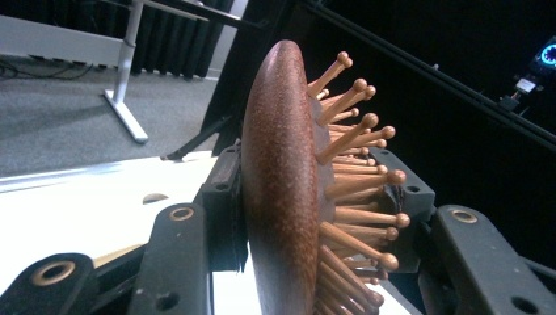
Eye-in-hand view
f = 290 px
Depth estimate for the spot at pixel column 361, row 49, please. Measure in meters.

Approximately 1.170 m.

Depth estimate for the spot at pixel column 177, row 28, please. Measure in meters.

Approximately 2.048 m.

Depth estimate for the spot at pixel column 412, row 57, please. Measure in meters.

Approximately 1.030 m.

Depth estimate for the spot at pixel column 118, row 25, please. Measure in meters.

Approximately 1.679 m.

Depth estimate for the spot at pixel column 345, row 82, please. Measure in meters.

Approximately 1.235 m.

Depth estimate for the spot at pixel column 451, row 181, please. Measure in meters.

Approximately 1.007 m.

